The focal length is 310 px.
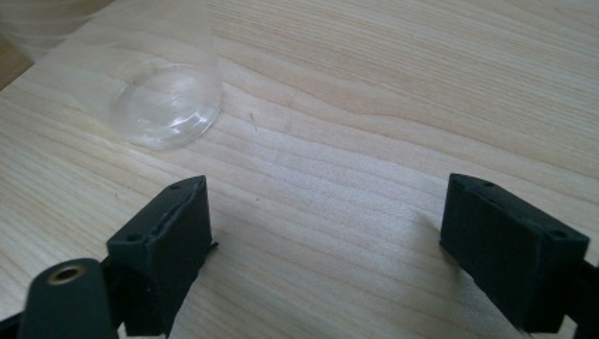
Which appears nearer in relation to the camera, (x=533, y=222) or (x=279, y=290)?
(x=533, y=222)

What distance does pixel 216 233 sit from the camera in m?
0.103

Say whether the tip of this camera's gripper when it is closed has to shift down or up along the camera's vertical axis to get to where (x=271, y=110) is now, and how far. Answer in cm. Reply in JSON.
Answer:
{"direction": "up", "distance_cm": 3.3}

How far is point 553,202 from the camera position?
0.108m

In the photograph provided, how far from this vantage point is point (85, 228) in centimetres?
10.4

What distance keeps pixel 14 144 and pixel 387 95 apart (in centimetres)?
15.3

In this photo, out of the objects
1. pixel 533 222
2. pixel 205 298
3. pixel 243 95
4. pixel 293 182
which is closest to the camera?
pixel 533 222

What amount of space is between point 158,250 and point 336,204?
6.3 cm

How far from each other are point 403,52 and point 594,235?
0.335ft

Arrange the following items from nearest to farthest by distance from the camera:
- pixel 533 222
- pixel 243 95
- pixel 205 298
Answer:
pixel 533 222
pixel 205 298
pixel 243 95

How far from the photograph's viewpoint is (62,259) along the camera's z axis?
98 millimetres

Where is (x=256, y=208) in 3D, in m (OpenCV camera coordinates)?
(-0.015, 0.013, 0.107)

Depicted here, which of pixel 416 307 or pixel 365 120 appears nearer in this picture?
pixel 416 307

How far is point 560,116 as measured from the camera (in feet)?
0.417

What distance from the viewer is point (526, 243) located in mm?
61

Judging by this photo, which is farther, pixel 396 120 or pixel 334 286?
pixel 396 120

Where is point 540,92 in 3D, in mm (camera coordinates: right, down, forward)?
(106, -34, 134)

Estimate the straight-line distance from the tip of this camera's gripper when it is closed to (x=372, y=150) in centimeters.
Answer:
2.6

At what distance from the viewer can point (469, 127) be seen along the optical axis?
124 millimetres

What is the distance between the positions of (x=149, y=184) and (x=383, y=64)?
11.3 centimetres

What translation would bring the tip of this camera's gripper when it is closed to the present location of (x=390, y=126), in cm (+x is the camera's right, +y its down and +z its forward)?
(2.9, -2.6, 1.2)

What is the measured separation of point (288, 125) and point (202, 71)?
0.126ft

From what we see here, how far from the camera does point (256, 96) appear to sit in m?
0.133

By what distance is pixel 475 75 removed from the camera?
0.139 meters

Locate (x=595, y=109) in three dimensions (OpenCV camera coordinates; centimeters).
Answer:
(12.6, -2.6, 12.9)

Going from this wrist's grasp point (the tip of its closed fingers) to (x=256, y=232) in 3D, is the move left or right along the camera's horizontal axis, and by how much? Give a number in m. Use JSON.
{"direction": "left", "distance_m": 0.023}

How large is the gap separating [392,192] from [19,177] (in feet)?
0.452
